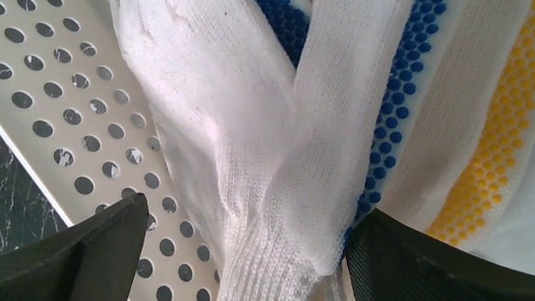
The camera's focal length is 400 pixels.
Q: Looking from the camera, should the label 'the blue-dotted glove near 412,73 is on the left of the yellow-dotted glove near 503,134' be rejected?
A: no
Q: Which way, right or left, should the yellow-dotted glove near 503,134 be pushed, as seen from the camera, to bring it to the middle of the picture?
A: left
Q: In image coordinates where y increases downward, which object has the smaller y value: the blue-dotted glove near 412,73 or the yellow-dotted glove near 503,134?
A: the blue-dotted glove
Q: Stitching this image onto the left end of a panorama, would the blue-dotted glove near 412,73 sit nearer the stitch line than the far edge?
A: yes
